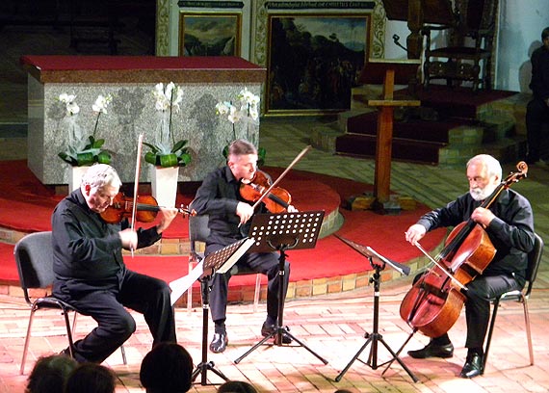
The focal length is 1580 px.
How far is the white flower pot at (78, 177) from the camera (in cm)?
1162.5
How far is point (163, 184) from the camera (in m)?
11.79
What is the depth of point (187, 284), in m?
8.14
